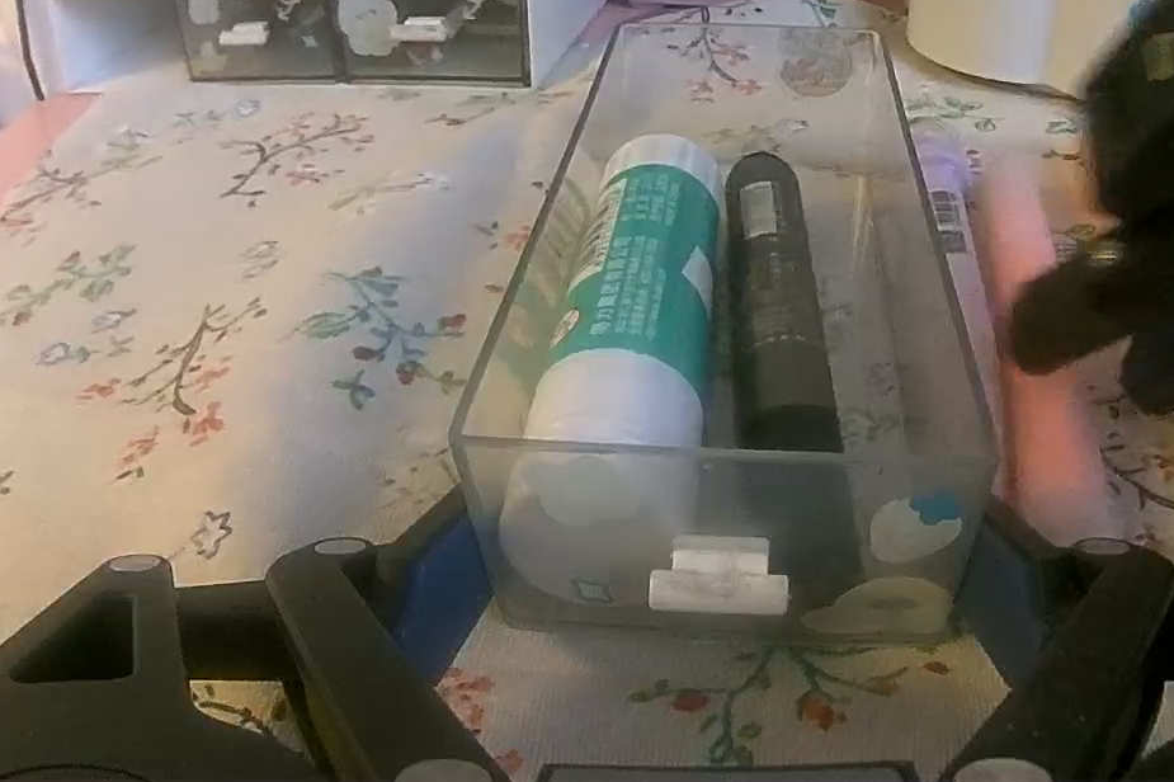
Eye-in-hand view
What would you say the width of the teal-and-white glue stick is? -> 2.8 centimetres.
